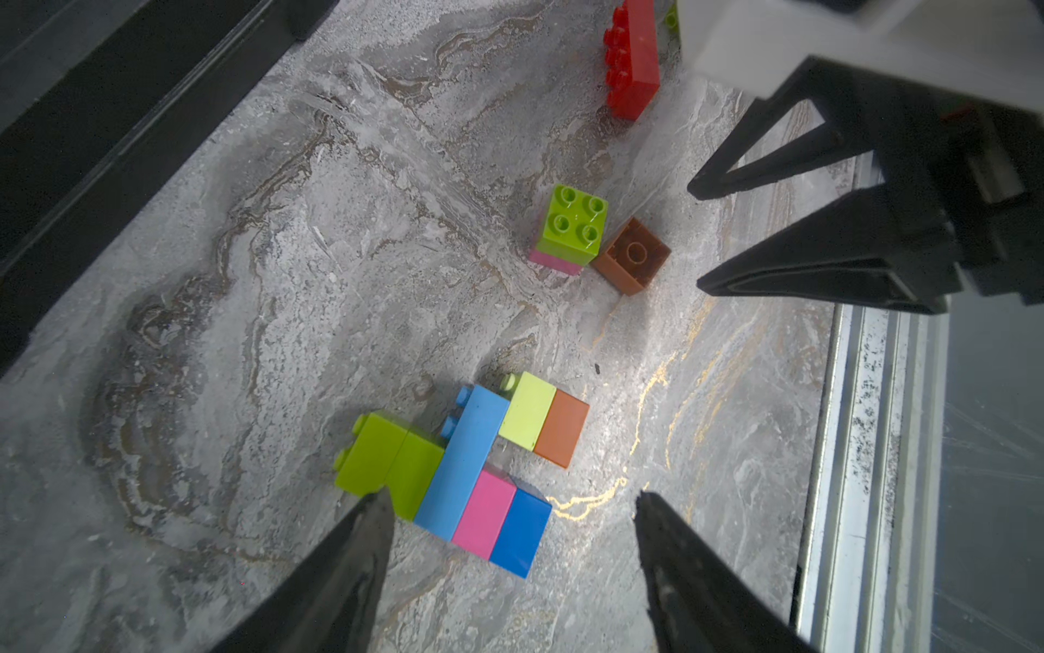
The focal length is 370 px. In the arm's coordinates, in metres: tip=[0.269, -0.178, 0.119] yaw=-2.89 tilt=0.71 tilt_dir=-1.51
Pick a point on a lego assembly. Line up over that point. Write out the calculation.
Lego assembly: pixel (469, 470)
Where the gripper would land: (488, 463)
Offset right in the picture ≈ -0.008 m
Offset up in the picture ≈ -0.003 m
Picture right, in the arm's axes = (cos(yaw), sin(yaw)) = (cos(-2.89), sin(-2.89)) = (-0.969, -0.249)
Picture up, in the arm's axes = (-sin(yaw), cos(yaw)) = (0.249, -0.969)
Move = offset right · picture right + offset up · picture up = -0.008 · (-0.969, -0.249) + (-0.003) · (0.249, -0.969) = (0.007, 0.005) m
Goal = tip + move = (0.269, -0.178) + (0.007, 0.005) = (0.276, -0.173) m
Length of the move = √(0.007² + 0.005²) = 0.009 m
Lined up to begin with (within 0.02 m)? 0.009 < 0.02, so yes
